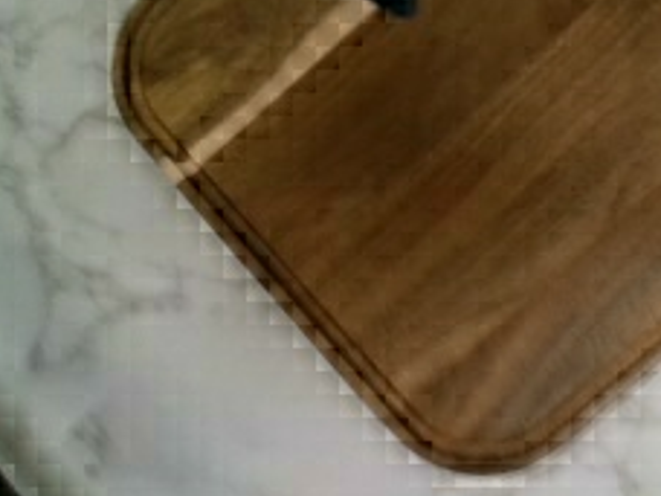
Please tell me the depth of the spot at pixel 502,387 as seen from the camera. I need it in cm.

41.3 cm

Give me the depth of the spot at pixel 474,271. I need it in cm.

42.1 cm

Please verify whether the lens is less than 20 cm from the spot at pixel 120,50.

no

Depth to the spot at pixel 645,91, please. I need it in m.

0.410 m

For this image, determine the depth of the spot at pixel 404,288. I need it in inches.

16.9 in

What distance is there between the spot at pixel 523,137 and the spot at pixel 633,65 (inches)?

2.5 in

